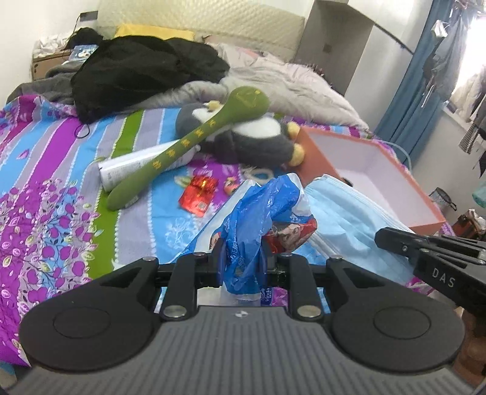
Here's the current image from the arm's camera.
If you widened the canvas to add room next to the grey penguin plush on the side away from the white tube, which edge would you extend, right or left?
Answer:
right
If a robot sorting these two by position mixed up its rule and ordered them left-to-right instead of right-to-left, which comes first, the grey penguin plush or the white tube?
Answer:
the white tube
